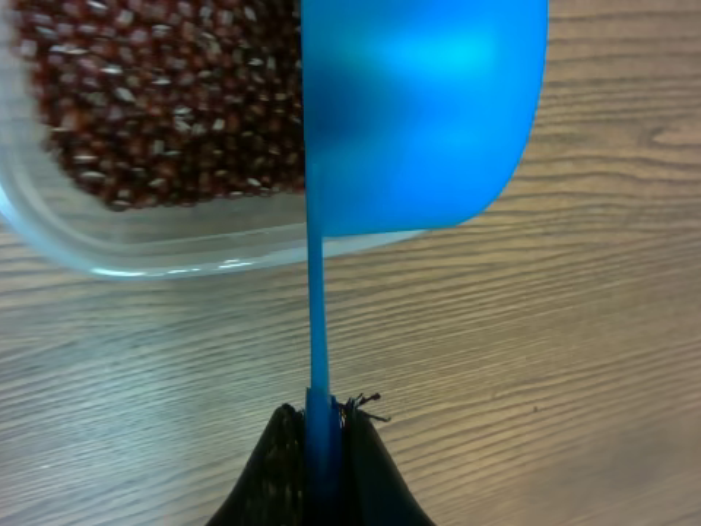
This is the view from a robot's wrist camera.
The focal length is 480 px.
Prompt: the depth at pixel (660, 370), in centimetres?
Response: Pixel (660, 370) sits about 38.0 cm away.

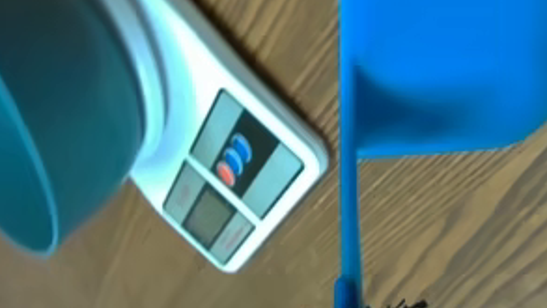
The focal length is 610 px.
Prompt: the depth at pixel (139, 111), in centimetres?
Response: Pixel (139, 111) sits about 31.5 cm away.

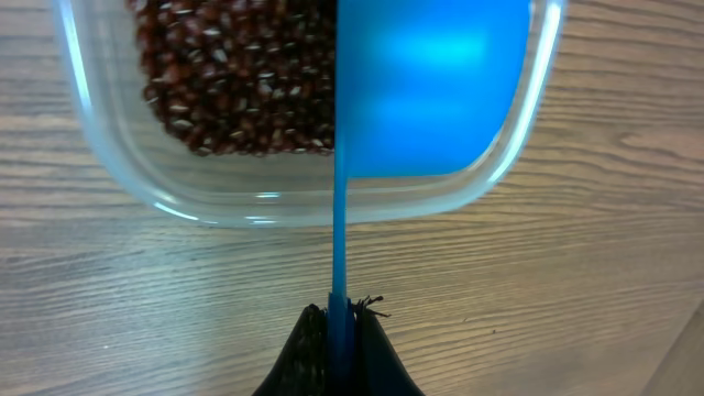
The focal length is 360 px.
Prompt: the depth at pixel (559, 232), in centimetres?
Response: Pixel (559, 232) sits about 29.8 cm away.

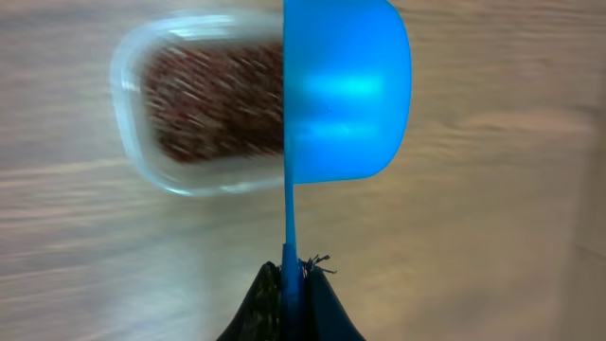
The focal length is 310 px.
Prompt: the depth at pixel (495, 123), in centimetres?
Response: Pixel (495, 123) sits about 37.9 cm away.

